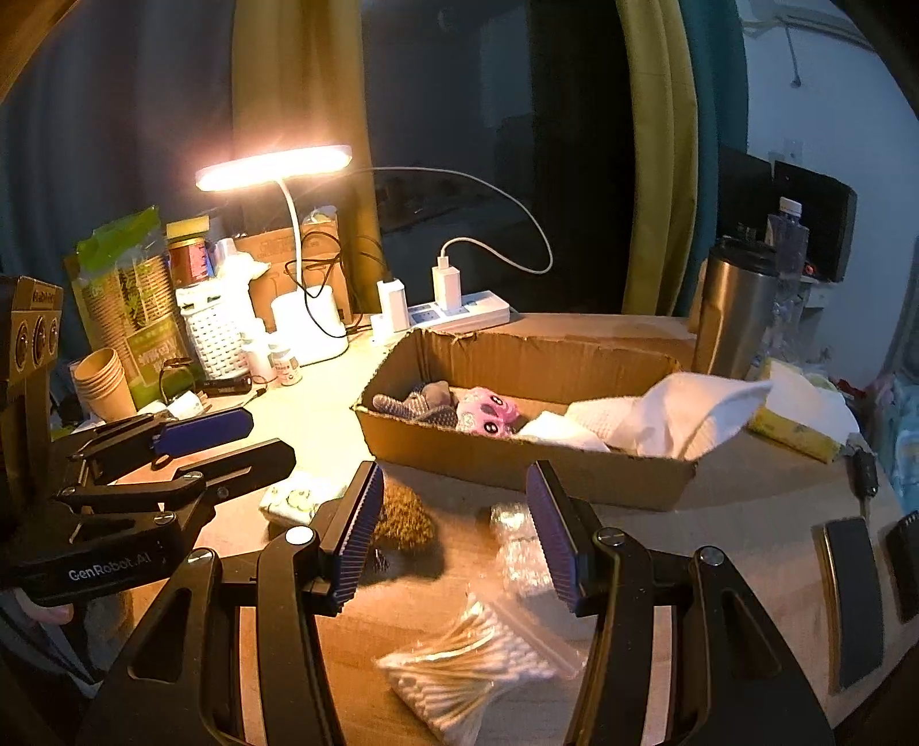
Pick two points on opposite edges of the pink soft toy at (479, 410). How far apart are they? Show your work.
True size ≈ 5.5 cm
Edges: (457, 406), (517, 417)
Apparent size = √((517 − 457)² + (417 − 406)²) = 61 px
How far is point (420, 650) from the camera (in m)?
0.149
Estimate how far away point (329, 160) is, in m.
0.283
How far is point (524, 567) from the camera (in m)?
0.180
